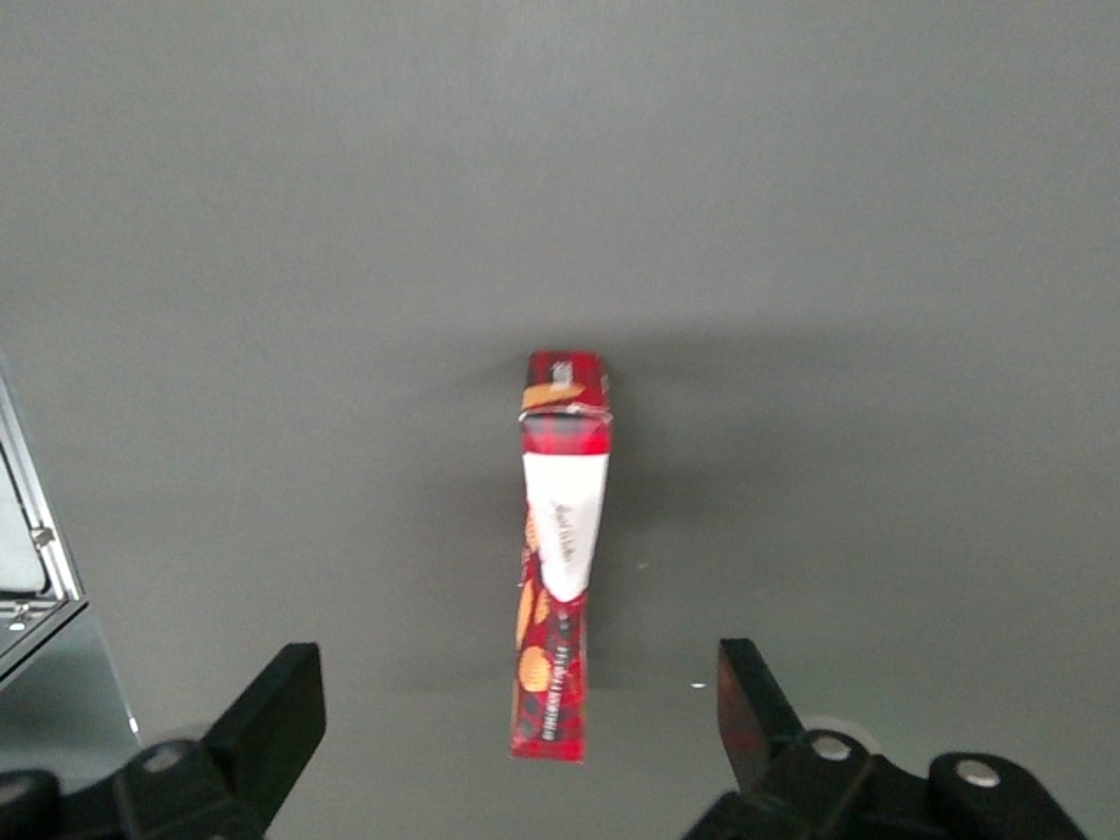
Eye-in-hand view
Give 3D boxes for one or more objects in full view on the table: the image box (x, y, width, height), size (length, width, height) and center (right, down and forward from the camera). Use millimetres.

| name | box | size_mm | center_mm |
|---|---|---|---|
| red cookie box | [511, 352, 101, 409] | [208, 42, 106] | [1, 72, 385] |

